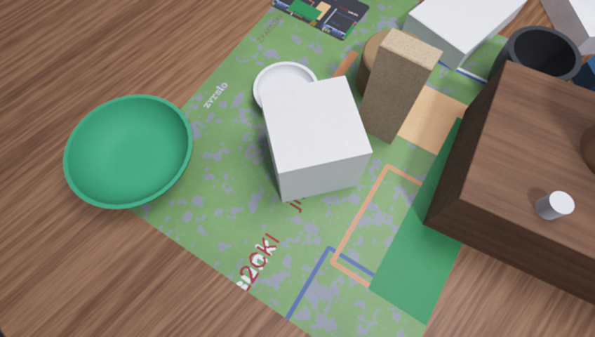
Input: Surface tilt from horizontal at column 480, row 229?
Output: 90 degrees
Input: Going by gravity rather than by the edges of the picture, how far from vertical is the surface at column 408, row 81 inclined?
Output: 0 degrees
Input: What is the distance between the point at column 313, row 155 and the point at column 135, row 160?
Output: 15.3 centimetres
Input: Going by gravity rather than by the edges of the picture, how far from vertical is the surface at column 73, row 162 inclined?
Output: 22 degrees
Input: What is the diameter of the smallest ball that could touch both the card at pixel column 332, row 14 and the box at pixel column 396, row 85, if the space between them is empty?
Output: 8.1 centimetres
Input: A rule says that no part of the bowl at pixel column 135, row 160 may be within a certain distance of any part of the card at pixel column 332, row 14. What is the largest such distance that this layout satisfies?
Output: 15.4 centimetres
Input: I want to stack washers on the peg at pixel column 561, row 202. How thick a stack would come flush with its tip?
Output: 1.3 centimetres
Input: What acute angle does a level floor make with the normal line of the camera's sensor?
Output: 67 degrees
